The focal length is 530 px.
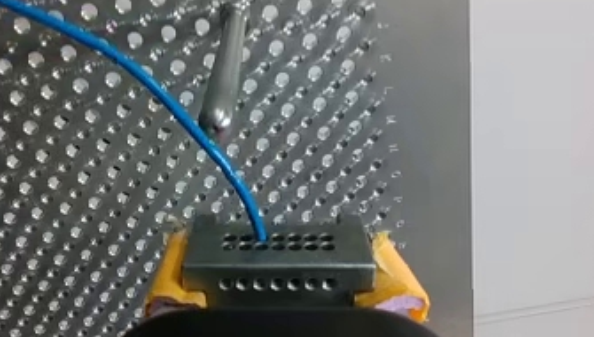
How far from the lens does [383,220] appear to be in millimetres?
379

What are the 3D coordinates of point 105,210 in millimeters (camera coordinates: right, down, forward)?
(-131, 29, 360)

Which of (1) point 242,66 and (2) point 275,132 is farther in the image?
(2) point 275,132

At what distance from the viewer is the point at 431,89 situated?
335 mm

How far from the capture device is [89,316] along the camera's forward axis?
402mm

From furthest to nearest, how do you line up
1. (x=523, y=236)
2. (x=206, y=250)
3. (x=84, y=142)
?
(x=523, y=236) → (x=84, y=142) → (x=206, y=250)

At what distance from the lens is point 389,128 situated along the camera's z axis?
0.34 metres

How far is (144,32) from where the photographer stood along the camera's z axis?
306 mm

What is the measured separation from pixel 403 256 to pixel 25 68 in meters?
0.28

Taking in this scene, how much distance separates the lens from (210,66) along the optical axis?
31.8 centimetres

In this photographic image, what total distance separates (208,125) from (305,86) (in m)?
0.17

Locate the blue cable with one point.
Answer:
(162,94)

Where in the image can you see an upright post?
(218,82)

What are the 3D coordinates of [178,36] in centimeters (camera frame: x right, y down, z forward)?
(-6.9, -7.7, 30.8)

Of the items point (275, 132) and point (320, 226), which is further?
point (275, 132)

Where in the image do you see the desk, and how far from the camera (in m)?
(23,215), 0.356 m

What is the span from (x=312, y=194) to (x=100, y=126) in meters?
0.15

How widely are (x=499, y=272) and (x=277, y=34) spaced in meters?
1.11

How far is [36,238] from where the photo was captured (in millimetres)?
366

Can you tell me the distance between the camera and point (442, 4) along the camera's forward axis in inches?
12.25
